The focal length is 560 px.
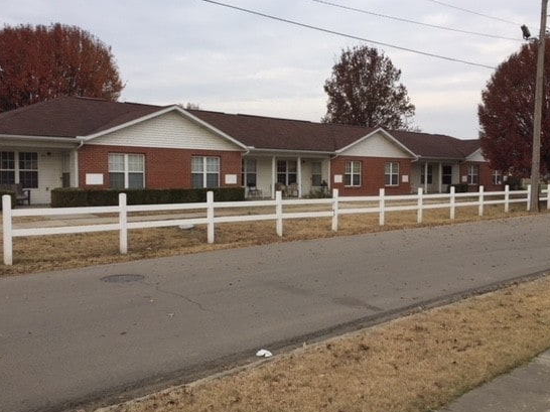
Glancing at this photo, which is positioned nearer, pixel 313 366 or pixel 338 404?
pixel 338 404

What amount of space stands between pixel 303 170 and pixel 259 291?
2541 centimetres

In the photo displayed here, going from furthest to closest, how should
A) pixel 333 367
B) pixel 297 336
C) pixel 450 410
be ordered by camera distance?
1. pixel 297 336
2. pixel 333 367
3. pixel 450 410

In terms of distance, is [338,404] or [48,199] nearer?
[338,404]

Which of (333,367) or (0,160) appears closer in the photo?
(333,367)

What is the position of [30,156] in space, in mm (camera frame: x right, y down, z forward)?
(-10512, -2127, 24525)

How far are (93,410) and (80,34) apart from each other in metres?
54.3

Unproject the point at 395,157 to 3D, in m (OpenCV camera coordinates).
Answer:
(7.95, -3.19, 37.09)

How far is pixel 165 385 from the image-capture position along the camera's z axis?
4.93 m

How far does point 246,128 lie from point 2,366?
89.9ft

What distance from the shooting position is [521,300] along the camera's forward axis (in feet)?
25.0

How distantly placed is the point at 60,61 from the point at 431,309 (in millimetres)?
50048

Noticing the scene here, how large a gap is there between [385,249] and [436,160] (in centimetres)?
2985

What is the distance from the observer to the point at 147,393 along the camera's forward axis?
475 centimetres

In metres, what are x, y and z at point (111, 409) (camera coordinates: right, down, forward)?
(-1.24, 1.55, 4.34)

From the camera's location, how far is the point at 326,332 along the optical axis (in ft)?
21.4

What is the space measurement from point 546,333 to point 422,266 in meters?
4.93

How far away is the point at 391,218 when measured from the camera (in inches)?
831

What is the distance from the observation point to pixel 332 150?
32.9 meters

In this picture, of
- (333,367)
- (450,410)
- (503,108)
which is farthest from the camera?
(503,108)

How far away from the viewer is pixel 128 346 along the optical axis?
598 centimetres

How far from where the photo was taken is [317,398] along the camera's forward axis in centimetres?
431

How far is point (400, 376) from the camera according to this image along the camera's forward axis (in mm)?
4762
